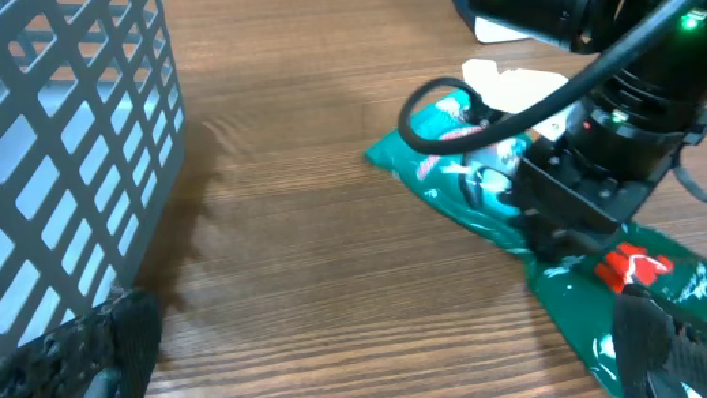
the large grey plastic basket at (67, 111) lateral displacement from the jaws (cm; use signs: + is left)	+14.1
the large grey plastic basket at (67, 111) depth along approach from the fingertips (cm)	11.1
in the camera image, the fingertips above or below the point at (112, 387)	above
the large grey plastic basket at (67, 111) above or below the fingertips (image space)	above
